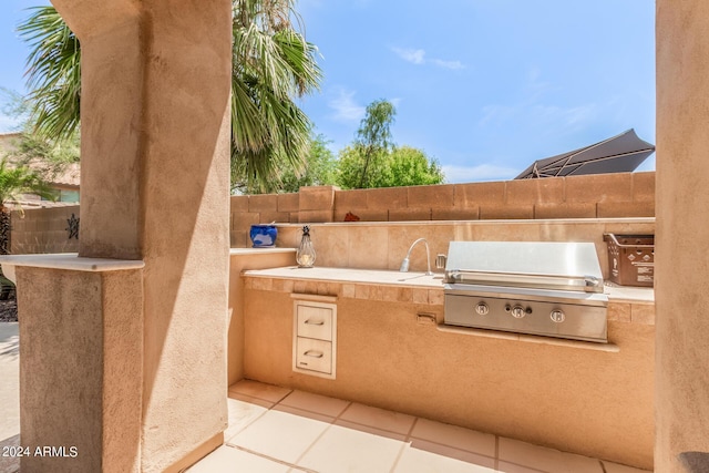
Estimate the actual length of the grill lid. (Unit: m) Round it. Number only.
0.7

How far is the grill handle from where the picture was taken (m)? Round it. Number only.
1.6

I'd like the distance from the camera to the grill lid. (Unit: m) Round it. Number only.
1.7

